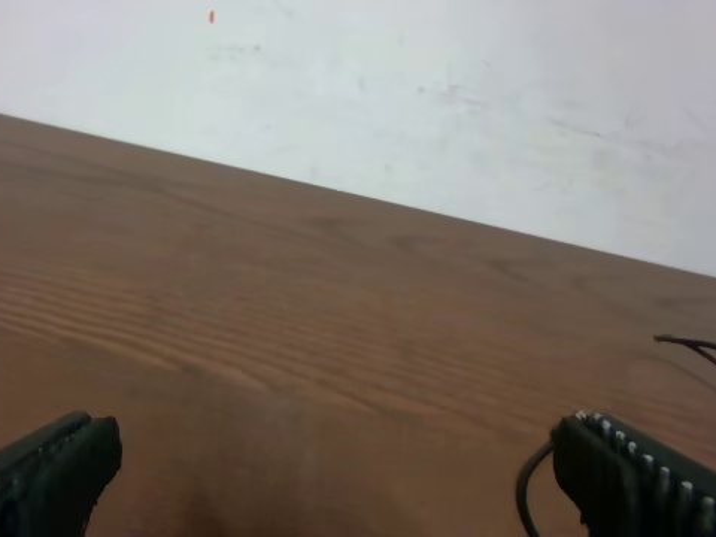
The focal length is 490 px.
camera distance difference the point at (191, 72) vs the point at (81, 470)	45.8 centimeters
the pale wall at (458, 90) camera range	54.1 centimeters
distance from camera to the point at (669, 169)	57.2 centimeters
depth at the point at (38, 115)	58.0 centimeters
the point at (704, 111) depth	53.8 centimeters
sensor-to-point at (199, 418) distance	28.7 centimeters
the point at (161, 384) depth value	30.2 centimeters
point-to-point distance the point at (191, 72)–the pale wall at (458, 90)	30.3 centimeters
